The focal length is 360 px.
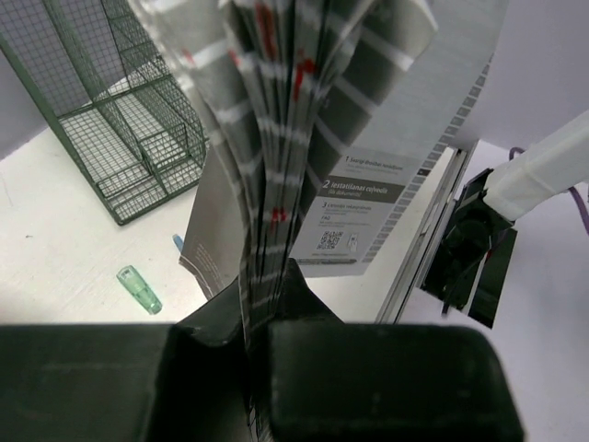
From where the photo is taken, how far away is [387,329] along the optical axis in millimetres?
34

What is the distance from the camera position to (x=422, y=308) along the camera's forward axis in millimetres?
547

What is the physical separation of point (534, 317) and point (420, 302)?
0.589 ft

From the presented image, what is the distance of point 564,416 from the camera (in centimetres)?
47.8

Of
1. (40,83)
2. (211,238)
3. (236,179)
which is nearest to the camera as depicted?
(236,179)

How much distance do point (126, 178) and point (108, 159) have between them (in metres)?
0.061

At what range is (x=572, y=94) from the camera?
0.618 m

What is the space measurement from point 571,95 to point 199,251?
70.9 centimetres

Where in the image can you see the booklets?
[368,138]

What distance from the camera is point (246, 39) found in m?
0.062

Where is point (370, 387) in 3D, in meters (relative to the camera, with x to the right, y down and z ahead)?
(0.007, 0.014, 0.030)

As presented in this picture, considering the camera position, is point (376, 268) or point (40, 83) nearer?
point (376, 268)

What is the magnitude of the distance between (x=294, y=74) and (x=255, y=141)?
0.015 meters

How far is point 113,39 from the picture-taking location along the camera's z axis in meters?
0.689

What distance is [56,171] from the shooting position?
64.2 centimetres

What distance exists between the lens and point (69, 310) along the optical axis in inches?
20.12

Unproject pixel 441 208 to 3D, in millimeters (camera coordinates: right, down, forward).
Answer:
(281, -29, 658)
